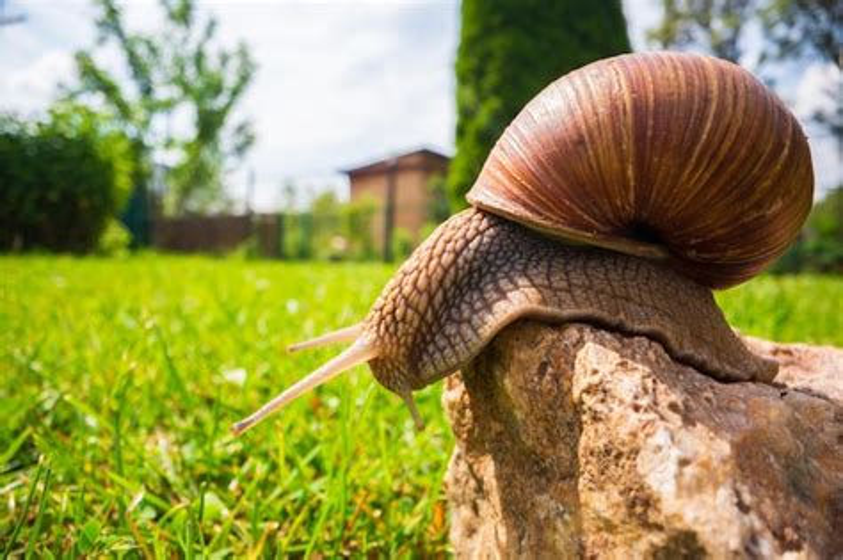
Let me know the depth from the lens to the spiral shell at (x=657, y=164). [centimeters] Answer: Roughly 11.9 centimeters
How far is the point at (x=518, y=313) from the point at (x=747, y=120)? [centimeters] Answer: Roughly 3.8 centimeters
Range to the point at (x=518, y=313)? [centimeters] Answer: Roughly 11.9 centimeters
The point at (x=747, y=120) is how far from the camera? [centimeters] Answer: Roughly 11.9 centimeters
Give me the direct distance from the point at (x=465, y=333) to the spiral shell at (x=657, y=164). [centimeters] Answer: Roughly 3.3 centimeters
